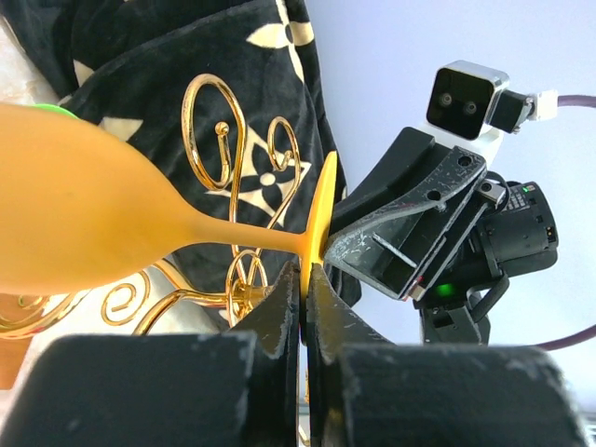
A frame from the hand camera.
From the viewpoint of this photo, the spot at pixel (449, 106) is 245 mm away.
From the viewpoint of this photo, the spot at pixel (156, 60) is 435 mm away.
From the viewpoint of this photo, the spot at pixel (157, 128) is 464 mm away.
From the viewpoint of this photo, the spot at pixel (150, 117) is 456 mm away.
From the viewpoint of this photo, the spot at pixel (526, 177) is 607 mm away.
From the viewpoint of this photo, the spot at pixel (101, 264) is 133 mm away.
